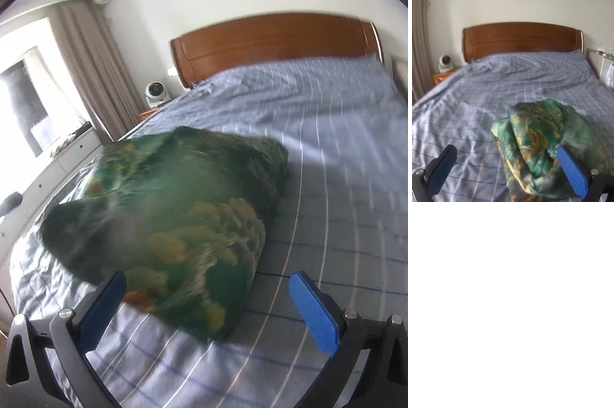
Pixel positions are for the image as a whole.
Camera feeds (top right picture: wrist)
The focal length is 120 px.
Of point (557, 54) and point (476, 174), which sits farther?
point (557, 54)

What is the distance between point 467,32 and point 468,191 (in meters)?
1.898

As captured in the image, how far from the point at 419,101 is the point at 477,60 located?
1114 millimetres

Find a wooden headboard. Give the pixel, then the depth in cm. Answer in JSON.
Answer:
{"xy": [521, 38], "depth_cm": 156.2}

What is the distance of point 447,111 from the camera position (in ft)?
1.782

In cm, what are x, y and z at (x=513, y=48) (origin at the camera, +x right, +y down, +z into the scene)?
(0.8, -74.2, 161.3)

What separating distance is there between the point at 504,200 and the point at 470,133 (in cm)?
27.5

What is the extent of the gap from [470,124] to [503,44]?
1444mm

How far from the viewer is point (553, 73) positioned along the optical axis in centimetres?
114.0

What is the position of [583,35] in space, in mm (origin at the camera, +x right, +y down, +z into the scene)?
(1146, -1075, 1514)

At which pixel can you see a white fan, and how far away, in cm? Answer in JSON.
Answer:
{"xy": [446, 62], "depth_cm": 169.0}

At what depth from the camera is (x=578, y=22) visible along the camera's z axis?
1.418 m

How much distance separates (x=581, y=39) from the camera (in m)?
1.484

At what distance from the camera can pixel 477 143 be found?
1.229ft

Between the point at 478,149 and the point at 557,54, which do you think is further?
the point at 557,54

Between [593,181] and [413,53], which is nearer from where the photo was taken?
[593,181]

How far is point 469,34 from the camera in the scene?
5.039ft

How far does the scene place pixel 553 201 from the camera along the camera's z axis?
18.2cm

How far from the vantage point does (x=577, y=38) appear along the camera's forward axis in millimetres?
1491
